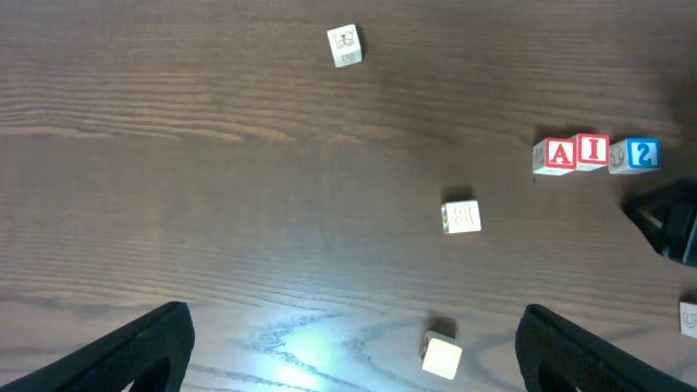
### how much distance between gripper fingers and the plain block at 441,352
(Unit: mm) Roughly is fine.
271 mm

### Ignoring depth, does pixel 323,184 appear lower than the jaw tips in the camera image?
no

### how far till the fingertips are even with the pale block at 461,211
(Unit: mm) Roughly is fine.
229 mm

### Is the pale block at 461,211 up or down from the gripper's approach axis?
down

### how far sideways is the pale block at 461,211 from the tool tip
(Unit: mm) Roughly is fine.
right by 106 mm

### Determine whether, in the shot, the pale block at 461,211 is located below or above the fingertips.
above

